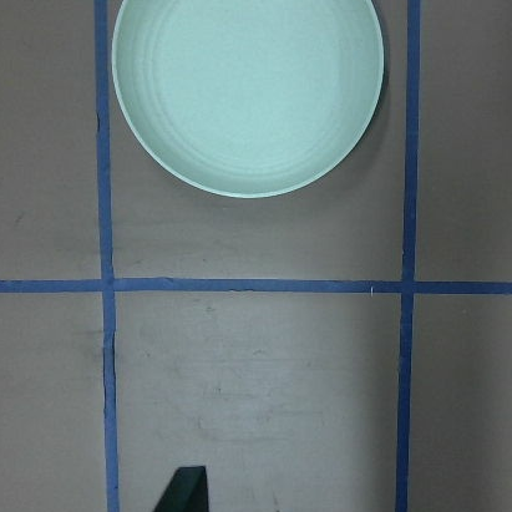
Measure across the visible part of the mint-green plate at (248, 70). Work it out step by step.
Physical size ≈ 19.7 cm
Edges: (115, 83), (380, 83)
Size in the image = 380 - 115 = 265 px
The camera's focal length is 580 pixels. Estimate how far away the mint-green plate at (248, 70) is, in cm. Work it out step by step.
Depth = focal length * physical size / size in the image = 580 * 19.7 / 265 = 43.1 cm
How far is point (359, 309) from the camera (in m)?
0.469
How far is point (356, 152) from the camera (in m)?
0.455
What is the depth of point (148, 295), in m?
0.469
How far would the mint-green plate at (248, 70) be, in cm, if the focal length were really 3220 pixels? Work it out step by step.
Depth = focal length * physical size / size in the image = 3220 * 19.7 / 265 = 239.4 cm
